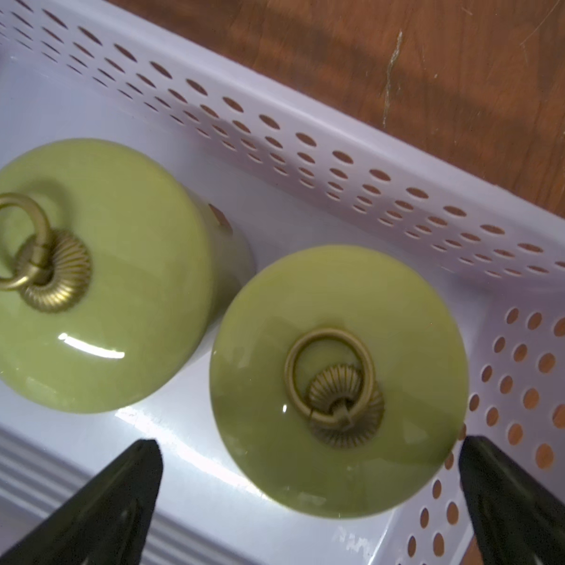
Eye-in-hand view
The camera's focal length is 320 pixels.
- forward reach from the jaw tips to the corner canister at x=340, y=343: 0.007 metres.
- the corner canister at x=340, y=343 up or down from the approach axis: Up.
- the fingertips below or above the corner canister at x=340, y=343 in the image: Below.
